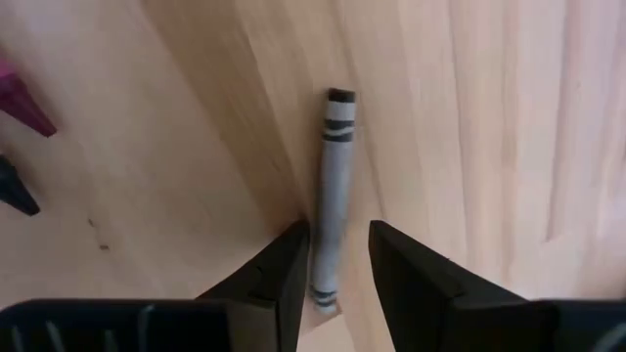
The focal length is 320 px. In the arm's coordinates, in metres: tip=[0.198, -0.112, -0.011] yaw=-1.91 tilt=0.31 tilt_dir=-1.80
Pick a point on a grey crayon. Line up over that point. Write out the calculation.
Grey crayon: at (333, 186)
Going straight down, the gripper lands at: (342, 231)
Gap right in the picture: about -0.005 m
Gap up in the picture: about 0.018 m
Picture right, in the arm's axes = (cos(yaw), sin(yaw)) = (cos(-1.91), sin(-1.91)) = (-0.333, -0.943)
Picture up, in the arm's axes = (-sin(yaw), cos(yaw)) = (0.943, -0.333)
Move = gap right * picture right + gap up * picture up = -0.005 * (-0.333, -0.943) + 0.018 * (0.943, -0.333) = (0.019, -0.001) m
Goal = tip + move = (0.198, -0.112) + (0.019, -0.001) = (0.217, -0.113) m
Distance to move = sqrt(0.019^2 + (-0.001)^2) = 0.019 m
Lined up to begin with (within 0.02 m)? 0.019 < 0.02, so yes
